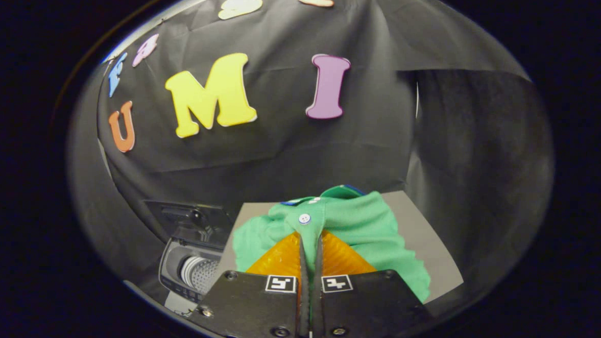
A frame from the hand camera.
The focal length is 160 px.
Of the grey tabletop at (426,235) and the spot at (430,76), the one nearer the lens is the grey tabletop at (426,235).
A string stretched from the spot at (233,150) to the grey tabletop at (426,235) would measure 26.3 in.
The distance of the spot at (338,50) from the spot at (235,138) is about 21.5 in.
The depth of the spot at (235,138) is 23.1 in.
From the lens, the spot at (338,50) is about 17.3 in away.
